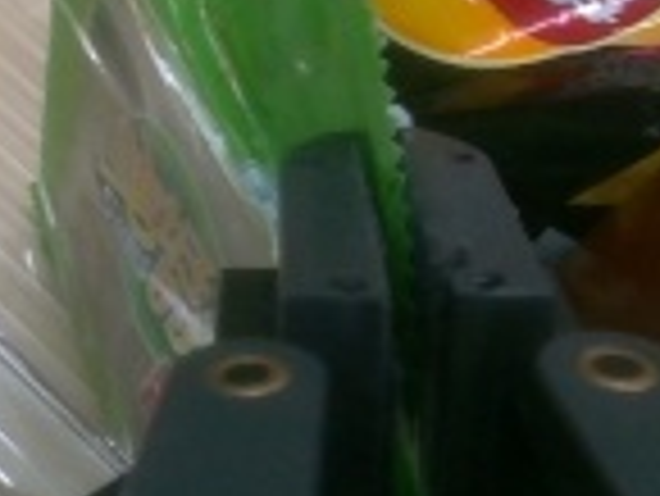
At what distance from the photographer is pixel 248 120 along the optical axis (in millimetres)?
117

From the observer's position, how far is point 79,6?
156mm

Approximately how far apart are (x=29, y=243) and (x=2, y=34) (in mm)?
69

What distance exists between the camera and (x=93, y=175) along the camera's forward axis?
17.8 centimetres

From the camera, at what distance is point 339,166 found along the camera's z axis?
95 mm

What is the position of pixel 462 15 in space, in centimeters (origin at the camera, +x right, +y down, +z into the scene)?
(1.8, -3.3, 13.9)

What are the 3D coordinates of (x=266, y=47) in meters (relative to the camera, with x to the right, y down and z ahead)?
(-0.007, -0.022, 0.107)

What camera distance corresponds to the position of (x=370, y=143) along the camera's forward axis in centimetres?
9.5

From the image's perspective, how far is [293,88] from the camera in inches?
4.13

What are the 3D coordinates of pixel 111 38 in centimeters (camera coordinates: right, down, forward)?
(-3.3, -3.2, 14.7)

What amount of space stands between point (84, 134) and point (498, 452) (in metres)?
0.118

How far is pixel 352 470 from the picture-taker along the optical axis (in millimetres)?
79

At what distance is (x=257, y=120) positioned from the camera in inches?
4.53

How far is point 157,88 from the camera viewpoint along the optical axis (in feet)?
0.448
